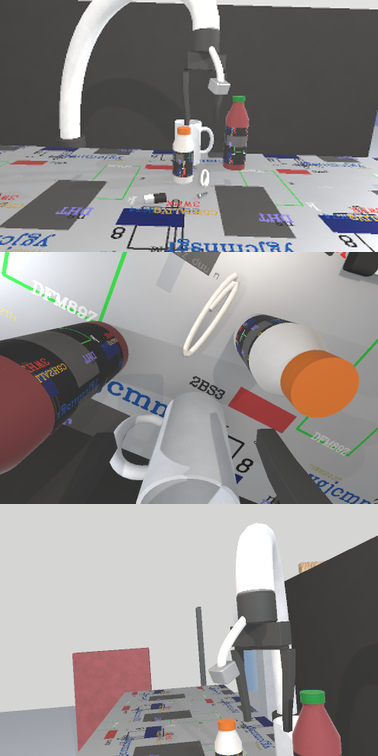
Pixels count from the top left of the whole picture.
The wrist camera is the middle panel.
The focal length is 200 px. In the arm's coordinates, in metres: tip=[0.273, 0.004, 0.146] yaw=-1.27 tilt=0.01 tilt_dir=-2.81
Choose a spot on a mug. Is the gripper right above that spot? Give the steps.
Mug: at (184, 456)
Going straight down, the gripper lands at: (194, 364)
Error right in the image ≈ -0.004 m
Error up in the image ≈ -0.033 m
Image right, in the arm's axes = (cos(yaw), sin(yaw)) = (cos(-1.27), sin(-1.27)) = (0.296, -0.955)
Image up, in the arm's axes = (-sin(yaw), cos(yaw)) = (0.955, 0.296)
Move = error right × image right + error up × image up = -0.004 × (0.296, -0.955) + (-0.033) × (0.955, 0.296) = (-0.033, -0.006) m
New position = tip + move = (0.273, 0.004) + (-0.033, -0.006) = (0.240, -0.002) m
Length of the move = √((-0.033)² + (-0.006)²) = 0.034 m
Lined up (within 0.02 m)? 0.034 ≥ 0.02, so no
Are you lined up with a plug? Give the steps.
Plug: at (371, 263)
Going straight down, the gripper lands at: (194, 364)
Error right in the image ≈ 0.152 m
Error up in the image ≈ 0.090 m
Image right, in the arm's axes = (cos(yaw), sin(yaw)) = (cos(-1.27), sin(-1.27)) = (0.296, -0.955)
Image up, in the arm's axes = (-sin(yaw), cos(yaw)) = (0.955, 0.296)
Move = error right × image right + error up × image up = 0.152 × (0.296, -0.955) + 0.090 × (0.955, 0.296) = (0.131, -0.119) m
New position = tip + move = (0.273, 0.004) + (0.131, -0.119) = (0.404, -0.115) m
Length of the move = √(0.131² + (-0.119)²) = 0.177 m
Lined up (within 0.02 m)? 0.177 ≥ 0.02, so no
